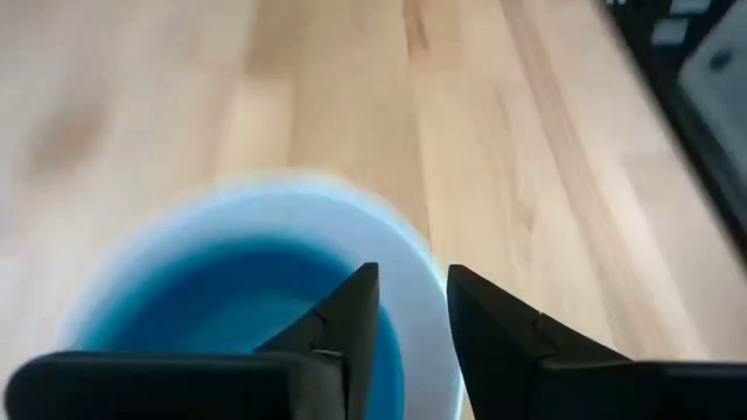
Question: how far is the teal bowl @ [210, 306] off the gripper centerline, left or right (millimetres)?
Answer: left: 79

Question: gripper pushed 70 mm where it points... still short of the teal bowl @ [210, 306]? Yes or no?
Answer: no

